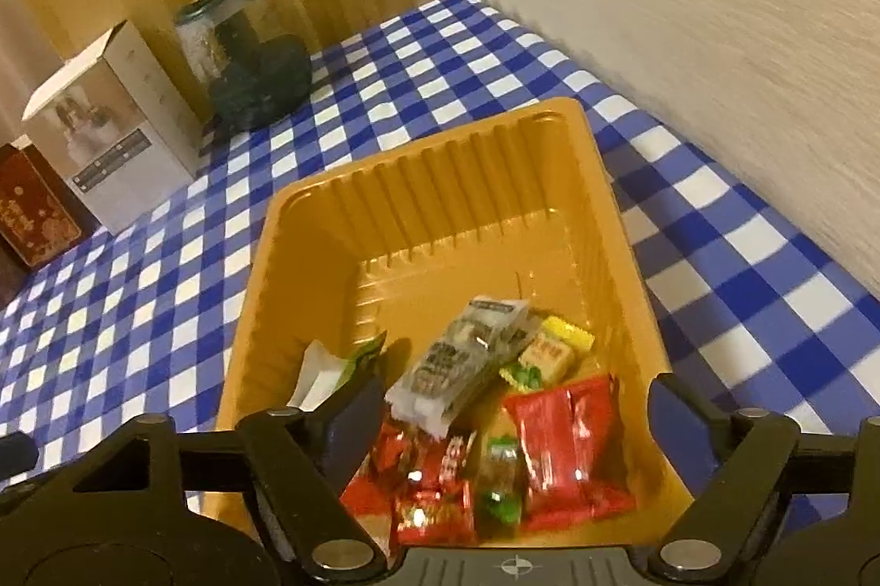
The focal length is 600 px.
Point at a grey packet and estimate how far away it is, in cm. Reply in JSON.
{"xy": [459, 360], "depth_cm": 29.4}
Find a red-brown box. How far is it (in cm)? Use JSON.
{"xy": [18, 205], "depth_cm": 52.7}
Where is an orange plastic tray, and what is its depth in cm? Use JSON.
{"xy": [439, 178], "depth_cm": 37.9}
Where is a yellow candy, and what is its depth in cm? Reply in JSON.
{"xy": [547, 356], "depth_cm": 29.6}
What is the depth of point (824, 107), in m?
0.251
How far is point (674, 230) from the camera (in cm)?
34.8
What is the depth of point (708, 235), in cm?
33.6
